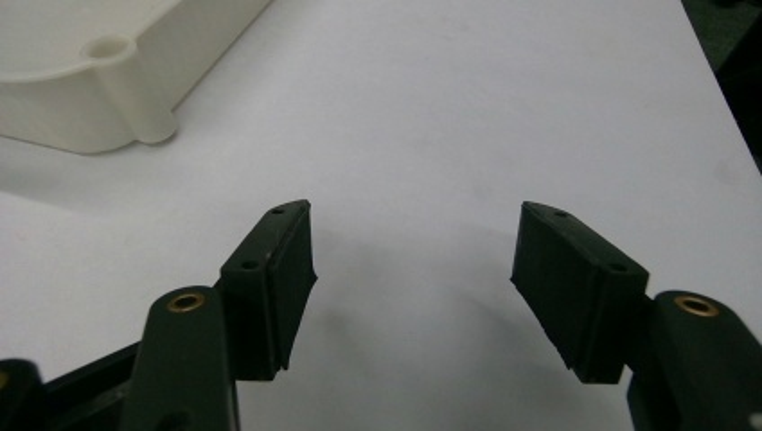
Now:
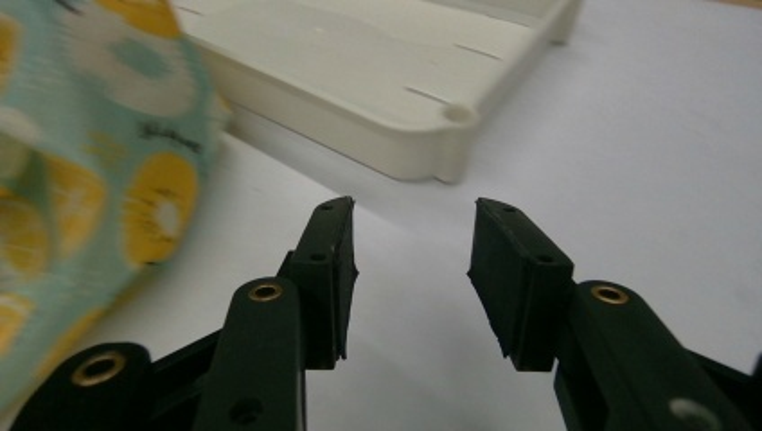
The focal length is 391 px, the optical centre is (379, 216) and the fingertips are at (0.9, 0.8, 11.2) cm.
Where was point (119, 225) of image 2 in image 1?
out of view
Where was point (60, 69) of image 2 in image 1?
out of view
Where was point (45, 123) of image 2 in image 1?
out of view
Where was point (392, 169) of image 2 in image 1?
[72, 142]
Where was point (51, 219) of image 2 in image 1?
out of view
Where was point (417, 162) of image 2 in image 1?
[94, 124]
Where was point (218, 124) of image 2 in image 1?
out of view
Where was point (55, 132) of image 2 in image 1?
out of view
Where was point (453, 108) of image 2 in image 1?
[109, 43]
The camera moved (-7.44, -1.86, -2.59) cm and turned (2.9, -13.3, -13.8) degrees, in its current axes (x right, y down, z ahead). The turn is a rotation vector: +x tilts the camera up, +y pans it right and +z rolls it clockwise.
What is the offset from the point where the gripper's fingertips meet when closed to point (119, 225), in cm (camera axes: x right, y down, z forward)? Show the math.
Same point in image 1: out of view, so can't triangulate
Depth by eye ≈ 14.0 cm
Right of the camera = (x - centre x) × depth / focal length = (119 - 379) × 14.0 / 391 = -9.3 cm
Down from the camera = (y - centre y) × depth / focal length = (225 - 216) × 14.0 / 391 = 0.3 cm
From the fingertips = (right, down, depth) - fingertips = (-9.3, 0.3, 14.0) - (0.9, 0.8, 11.2) = (-10.2, -0.5, 2.8) cm
Would the fingertips close on that exact spot? no
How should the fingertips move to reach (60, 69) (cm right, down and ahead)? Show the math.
Same point in image 1: out of view, so can't triangulate
Depth by eye ≈ 12.6 cm
Right of the camera = (x - centre x) × depth / focal length = (60 - 379) × 12.6 / 391 = -10.3 cm
Down from the camera = (y - centre y) × depth / focal length = (69 - 216) × 12.6 / 391 = -4.7 cm
From the fingertips = (right, down, depth) - fingertips = (-10.3, -4.7, 12.6) - (0.9, 0.8, 11.2) = (-11.2, -5.5, 1.4) cm
Would the fingertips close on that exact spot? no
